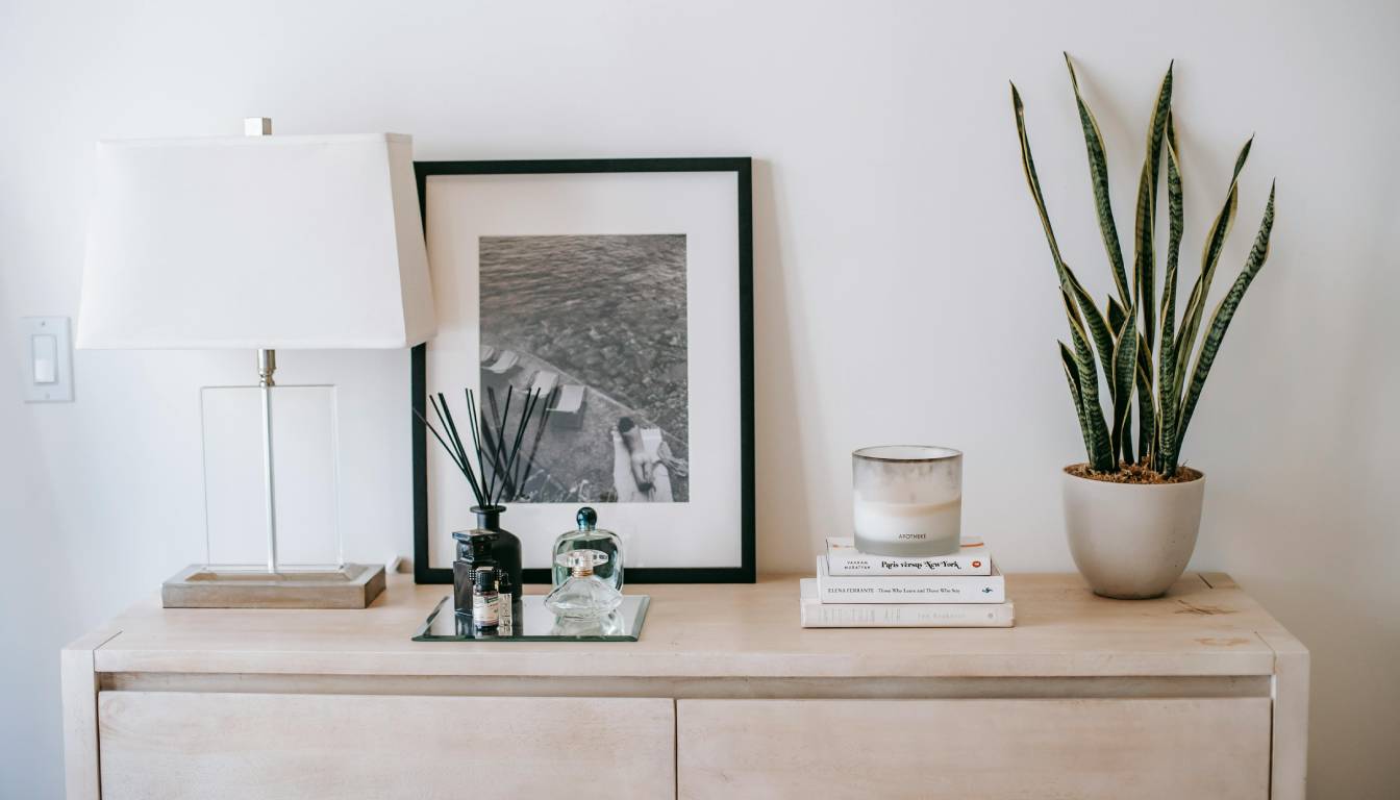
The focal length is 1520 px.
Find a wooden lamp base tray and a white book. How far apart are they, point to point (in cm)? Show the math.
Wooden lamp base tray: pixel (273, 589), depth: about 182.7 cm
White book: pixel (902, 614), depth: about 171.9 cm
Gap across the image: about 74.1 cm
Depth gap = 182.7 - 171.9 = 10.8 cm
Straight-line distance = sqrt(gap across the image^2 + depth gap^2) = sqrt(74.1^2 + 10.8^2) = 74.9 cm
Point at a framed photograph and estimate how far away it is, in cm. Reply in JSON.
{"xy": [597, 356], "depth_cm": 192.5}
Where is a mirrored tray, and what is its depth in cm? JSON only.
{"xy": [542, 622], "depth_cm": 175.5}
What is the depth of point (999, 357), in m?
1.928
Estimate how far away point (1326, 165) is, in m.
1.883
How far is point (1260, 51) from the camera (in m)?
1.876
